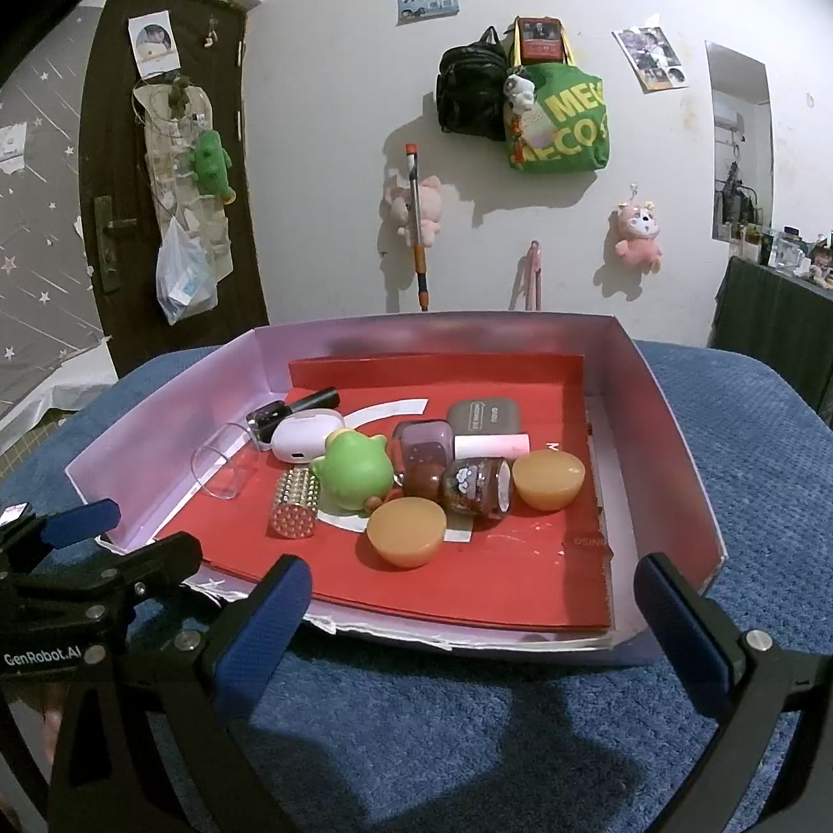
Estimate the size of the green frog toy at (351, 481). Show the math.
Real span ≈ 4.4 cm
Edges: (349, 513), (356, 431)
Span in pixels = sqrt((356 - 349)^2 + (513 - 431)^2) = 82 px
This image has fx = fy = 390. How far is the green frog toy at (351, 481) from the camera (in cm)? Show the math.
Distance = focal length * real span / span in pixels = 390 * 4.4 / 82 = 20.9 cm
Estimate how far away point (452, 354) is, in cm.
29.8
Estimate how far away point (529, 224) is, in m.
1.18
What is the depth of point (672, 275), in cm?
122.1
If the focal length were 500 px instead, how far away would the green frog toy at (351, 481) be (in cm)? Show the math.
Distance = focal length * real span / span in pixels = 500 * 4.4 / 82 = 26.8 cm
